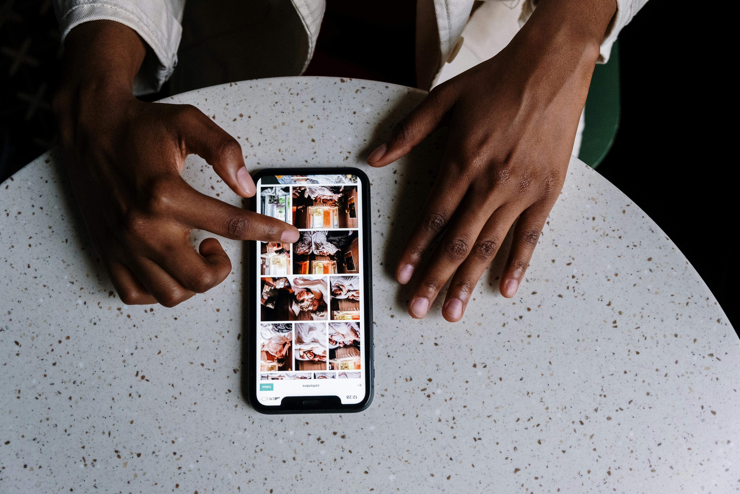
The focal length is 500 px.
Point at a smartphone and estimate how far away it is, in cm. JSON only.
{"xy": [311, 295], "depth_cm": 31.1}
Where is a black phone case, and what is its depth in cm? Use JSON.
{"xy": [366, 329], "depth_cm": 31.1}
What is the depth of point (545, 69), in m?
0.313
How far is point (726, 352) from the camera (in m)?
0.312
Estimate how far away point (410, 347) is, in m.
0.314
